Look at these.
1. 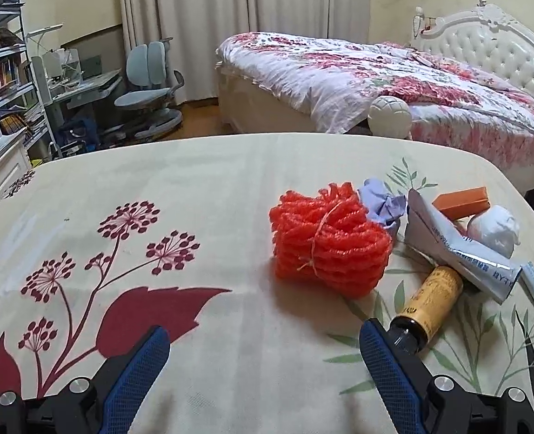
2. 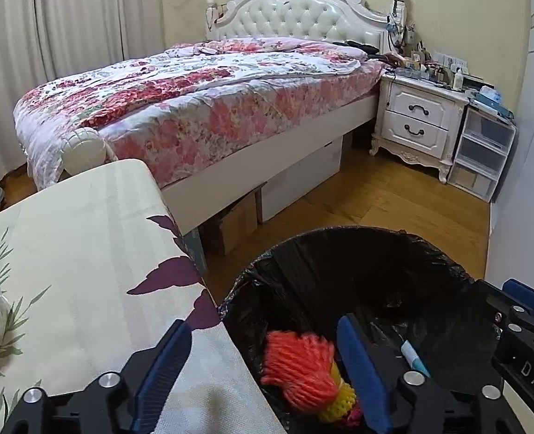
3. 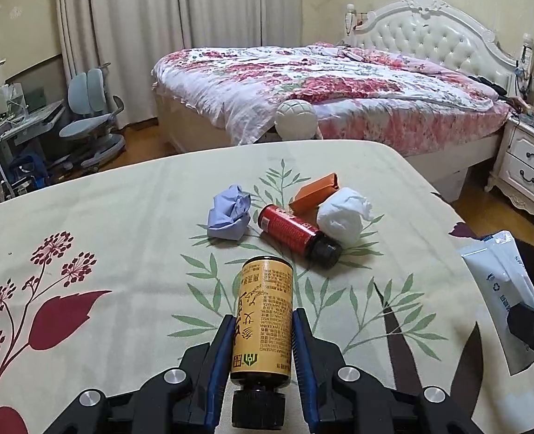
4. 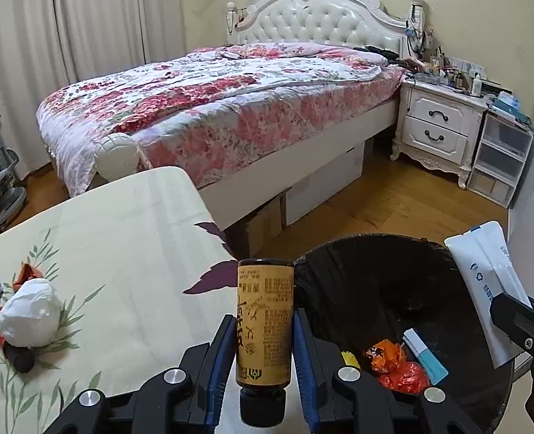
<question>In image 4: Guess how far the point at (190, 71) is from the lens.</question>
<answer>112.8 cm</answer>
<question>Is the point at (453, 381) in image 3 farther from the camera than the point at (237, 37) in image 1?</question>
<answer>no</answer>
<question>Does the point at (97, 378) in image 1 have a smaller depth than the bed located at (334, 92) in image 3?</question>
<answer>yes</answer>
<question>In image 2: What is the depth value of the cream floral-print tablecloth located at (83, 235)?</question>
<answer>20.7 cm</answer>
